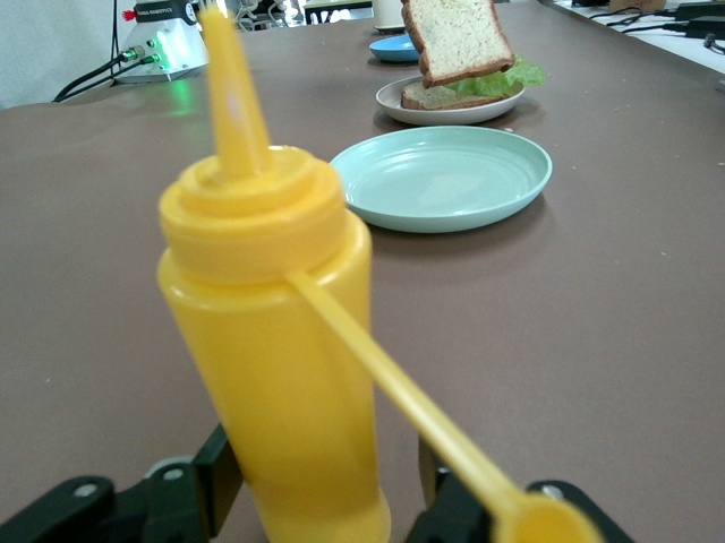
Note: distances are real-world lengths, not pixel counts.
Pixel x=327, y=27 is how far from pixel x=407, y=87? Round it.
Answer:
99 cm
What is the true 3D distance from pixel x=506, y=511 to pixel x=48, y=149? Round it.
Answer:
78 cm
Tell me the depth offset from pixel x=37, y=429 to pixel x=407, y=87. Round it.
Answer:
40 cm
